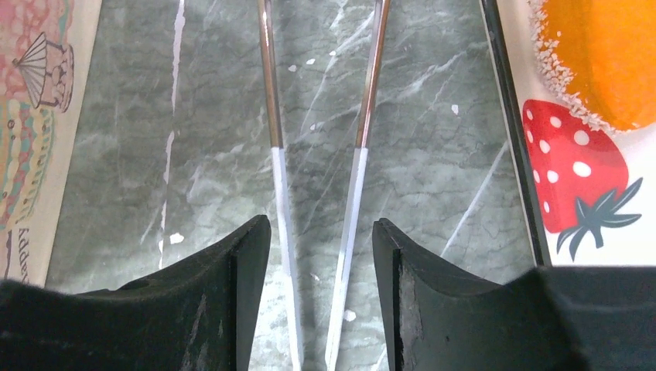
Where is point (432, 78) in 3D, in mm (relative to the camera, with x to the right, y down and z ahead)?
(54, -58, 184)

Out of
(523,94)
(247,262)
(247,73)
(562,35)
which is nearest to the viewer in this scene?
(247,262)

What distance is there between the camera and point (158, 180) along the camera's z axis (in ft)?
0.656

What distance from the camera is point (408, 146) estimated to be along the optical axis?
0.187 metres

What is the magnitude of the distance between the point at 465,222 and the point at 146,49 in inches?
8.27

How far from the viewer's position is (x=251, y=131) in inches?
7.63

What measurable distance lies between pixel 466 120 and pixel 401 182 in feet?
0.161

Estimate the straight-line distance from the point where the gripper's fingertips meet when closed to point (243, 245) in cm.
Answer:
4.7

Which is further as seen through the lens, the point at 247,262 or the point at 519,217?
the point at 519,217

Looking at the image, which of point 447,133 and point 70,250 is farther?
point 70,250

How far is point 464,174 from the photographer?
0.607ft

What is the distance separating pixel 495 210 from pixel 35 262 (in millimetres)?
273

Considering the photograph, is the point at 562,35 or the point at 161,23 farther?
the point at 161,23

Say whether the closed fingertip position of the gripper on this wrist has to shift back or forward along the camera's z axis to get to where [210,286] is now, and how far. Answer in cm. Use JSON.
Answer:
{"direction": "back", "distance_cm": 6.9}

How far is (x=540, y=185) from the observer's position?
0.171m

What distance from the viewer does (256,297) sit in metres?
0.128

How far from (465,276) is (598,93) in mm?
108

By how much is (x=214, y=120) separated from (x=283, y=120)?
4.1cm

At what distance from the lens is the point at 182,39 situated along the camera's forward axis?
0.640 ft

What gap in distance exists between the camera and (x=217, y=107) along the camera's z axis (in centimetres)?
19.5

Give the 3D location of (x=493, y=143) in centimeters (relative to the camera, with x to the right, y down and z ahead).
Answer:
(8.7, -2.2, 18.3)

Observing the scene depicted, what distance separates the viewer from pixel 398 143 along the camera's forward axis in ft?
0.615

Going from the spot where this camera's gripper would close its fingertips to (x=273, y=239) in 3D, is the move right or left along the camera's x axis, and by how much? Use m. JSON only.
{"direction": "left", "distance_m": 0.030}

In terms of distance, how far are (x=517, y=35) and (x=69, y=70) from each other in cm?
25.2

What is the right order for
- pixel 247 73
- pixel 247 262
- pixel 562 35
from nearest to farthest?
pixel 247 262 → pixel 562 35 → pixel 247 73

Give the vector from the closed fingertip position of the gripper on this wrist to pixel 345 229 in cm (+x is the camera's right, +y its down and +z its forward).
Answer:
(1.2, 0.7, 4.2)

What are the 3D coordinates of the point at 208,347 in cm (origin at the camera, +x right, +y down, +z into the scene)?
(-3.0, 3.8, 7.8)
